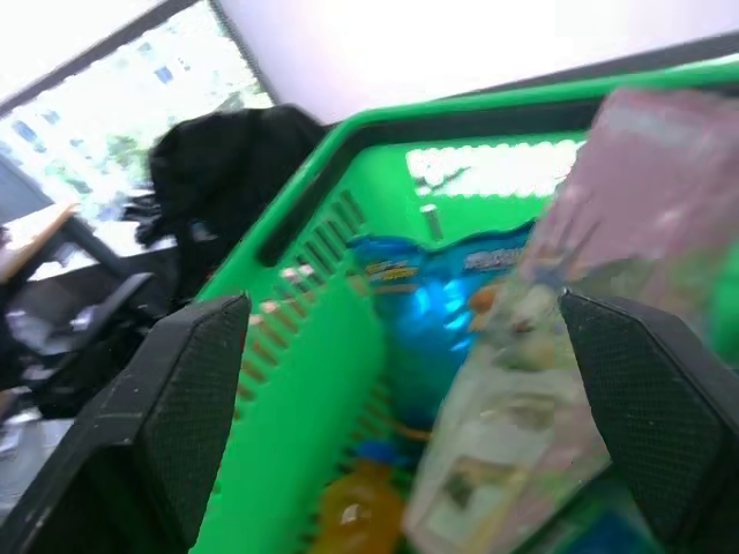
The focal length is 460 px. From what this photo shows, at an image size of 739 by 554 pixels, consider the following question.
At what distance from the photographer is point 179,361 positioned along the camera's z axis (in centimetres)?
6.8

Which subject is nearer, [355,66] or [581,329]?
[581,329]

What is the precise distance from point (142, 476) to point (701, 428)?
77mm

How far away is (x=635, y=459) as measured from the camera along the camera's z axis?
0.259 feet

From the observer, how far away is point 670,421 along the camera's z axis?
6.8cm

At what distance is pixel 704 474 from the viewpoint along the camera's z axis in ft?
0.20

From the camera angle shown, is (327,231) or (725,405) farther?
(327,231)

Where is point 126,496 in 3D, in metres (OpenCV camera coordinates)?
(-0.033, 0.030, 0.061)

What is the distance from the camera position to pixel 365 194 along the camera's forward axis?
378 millimetres

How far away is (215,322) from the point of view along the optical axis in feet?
0.27

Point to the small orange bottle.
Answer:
[357, 513]

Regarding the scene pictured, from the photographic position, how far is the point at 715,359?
0.07 m

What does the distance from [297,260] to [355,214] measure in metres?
0.07

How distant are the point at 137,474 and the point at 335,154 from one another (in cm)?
32.7

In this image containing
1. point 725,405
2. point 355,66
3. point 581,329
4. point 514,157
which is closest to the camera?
point 725,405

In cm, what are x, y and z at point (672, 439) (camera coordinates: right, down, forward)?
(4.6, 2.4, 6.8)

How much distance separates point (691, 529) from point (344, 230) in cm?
31.4

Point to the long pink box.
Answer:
(629, 191)

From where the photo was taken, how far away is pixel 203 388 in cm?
7.5

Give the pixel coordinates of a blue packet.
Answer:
(432, 290)
